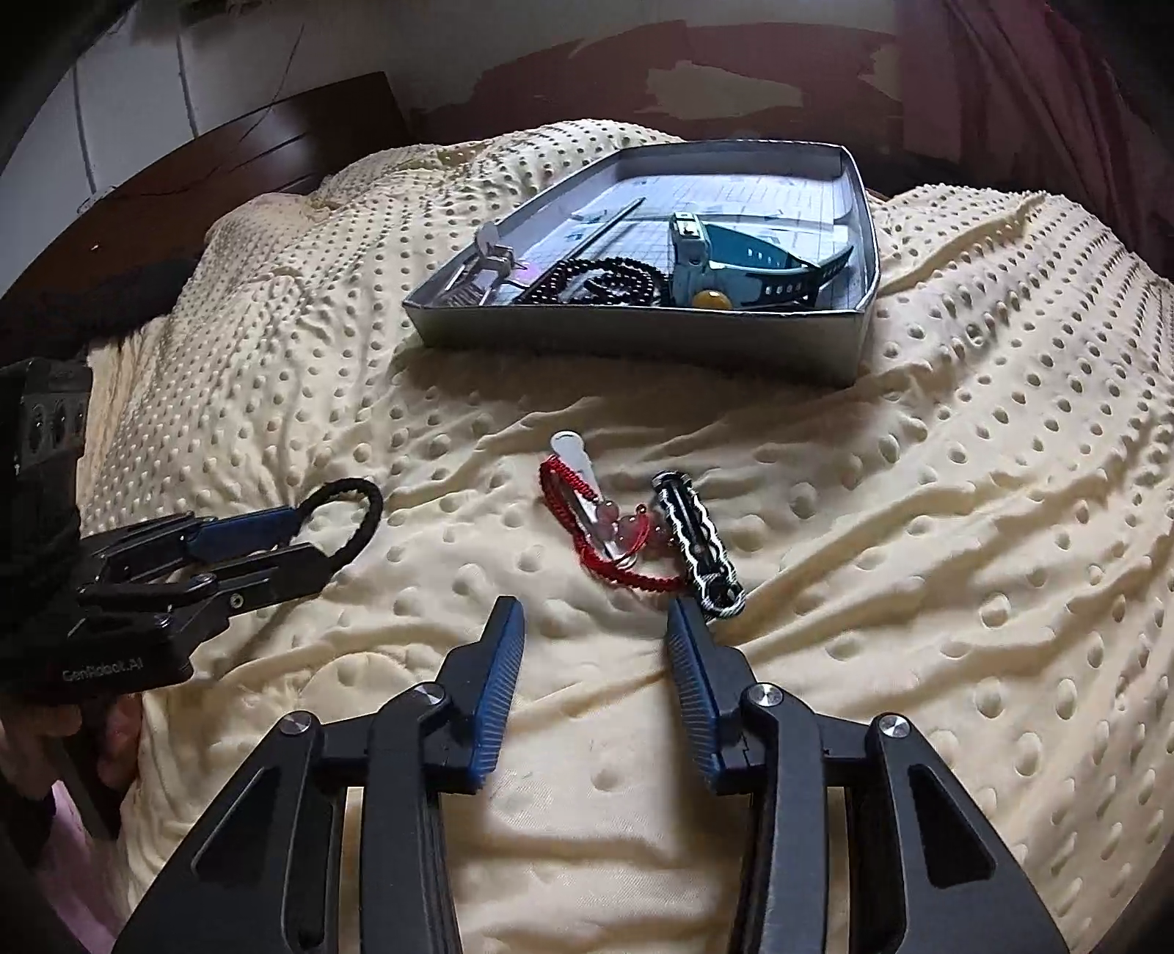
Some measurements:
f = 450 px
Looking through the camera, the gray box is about 27.6 centimetres away.
